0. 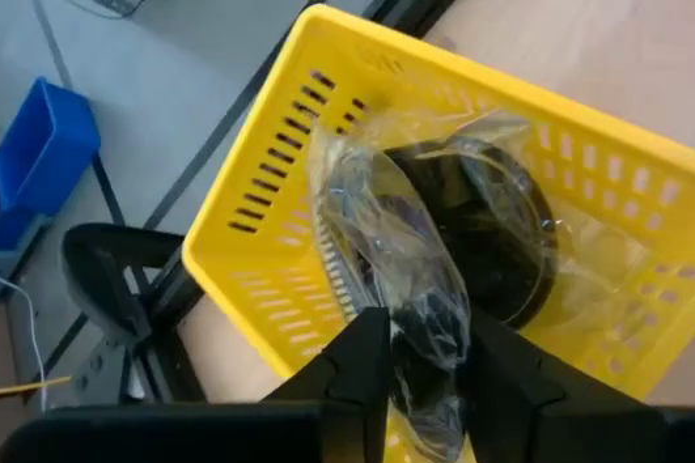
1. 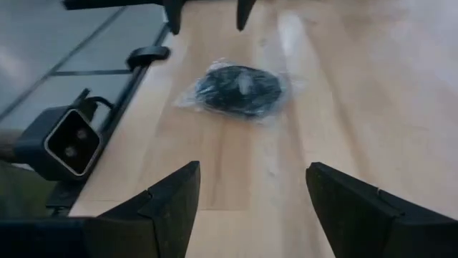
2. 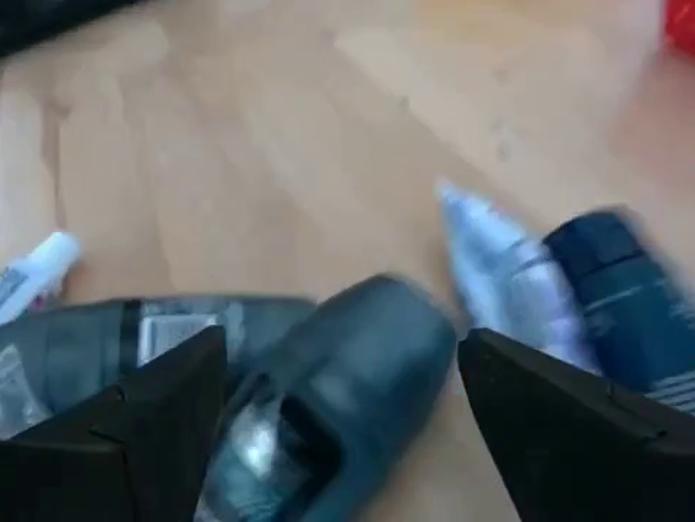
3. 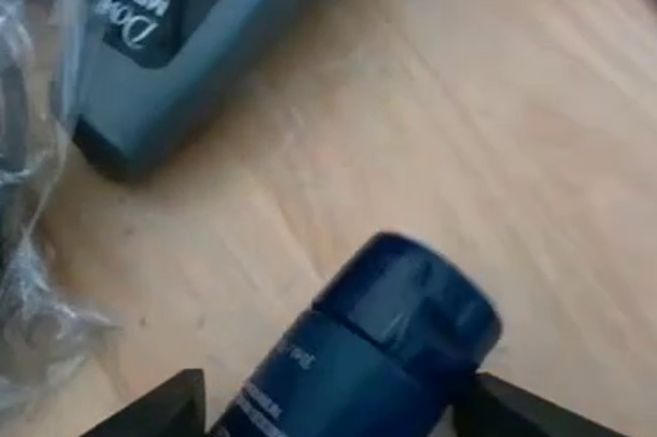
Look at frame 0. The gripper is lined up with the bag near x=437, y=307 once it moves 0.003 m right and 0.012 m up.
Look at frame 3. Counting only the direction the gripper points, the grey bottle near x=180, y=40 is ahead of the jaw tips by 0.027 m.
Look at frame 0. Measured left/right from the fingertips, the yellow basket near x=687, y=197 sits 0.062 m right.
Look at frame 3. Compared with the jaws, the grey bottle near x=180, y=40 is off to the left.
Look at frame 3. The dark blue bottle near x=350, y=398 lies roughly 0.025 m from the fingertips.
